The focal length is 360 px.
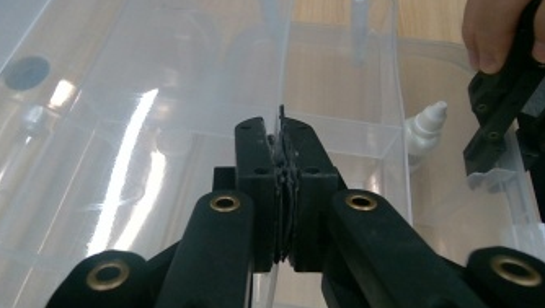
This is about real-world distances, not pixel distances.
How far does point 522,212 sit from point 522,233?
0.012 metres

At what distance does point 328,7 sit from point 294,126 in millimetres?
362

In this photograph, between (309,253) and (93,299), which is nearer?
(93,299)

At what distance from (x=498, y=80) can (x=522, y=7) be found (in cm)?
3.8

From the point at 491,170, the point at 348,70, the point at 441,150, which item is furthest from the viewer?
the point at 348,70

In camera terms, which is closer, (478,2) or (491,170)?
(478,2)

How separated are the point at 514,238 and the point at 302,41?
283 millimetres

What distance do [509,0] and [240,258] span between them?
7.08 inches

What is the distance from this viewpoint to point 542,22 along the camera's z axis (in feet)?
0.533

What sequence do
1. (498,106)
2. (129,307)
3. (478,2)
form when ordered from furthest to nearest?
(498,106) > (478,2) > (129,307)

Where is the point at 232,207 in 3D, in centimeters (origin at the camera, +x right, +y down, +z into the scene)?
(-0.9, 1.2, 7.5)

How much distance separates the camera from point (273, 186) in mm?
84

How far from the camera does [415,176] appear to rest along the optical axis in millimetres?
326

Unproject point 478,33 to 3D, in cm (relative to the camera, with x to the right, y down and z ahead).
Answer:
(10.4, -6.1, 18.6)

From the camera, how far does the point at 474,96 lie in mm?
212

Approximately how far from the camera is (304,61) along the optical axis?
1.281 feet

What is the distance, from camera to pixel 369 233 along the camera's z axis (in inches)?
2.66

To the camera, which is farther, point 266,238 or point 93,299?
point 266,238

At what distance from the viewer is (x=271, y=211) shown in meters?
0.084

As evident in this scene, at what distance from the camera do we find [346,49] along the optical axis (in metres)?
0.400

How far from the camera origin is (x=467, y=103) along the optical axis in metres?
0.369

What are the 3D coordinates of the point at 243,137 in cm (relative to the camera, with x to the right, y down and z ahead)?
(-0.9, -0.5, 10.8)

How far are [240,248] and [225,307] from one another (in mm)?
13
